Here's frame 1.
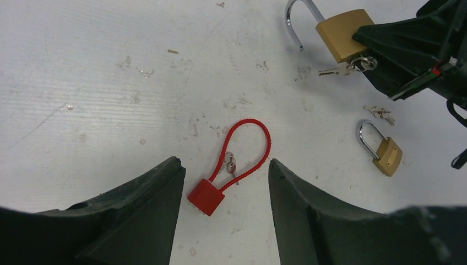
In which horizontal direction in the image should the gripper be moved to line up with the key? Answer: Right
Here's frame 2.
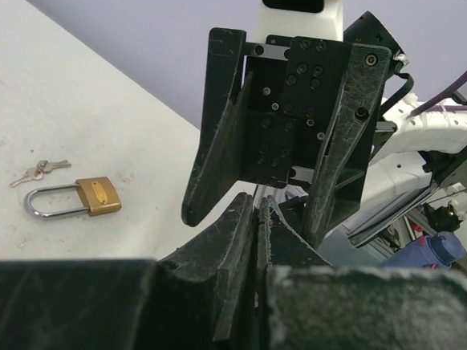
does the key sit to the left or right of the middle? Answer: Left
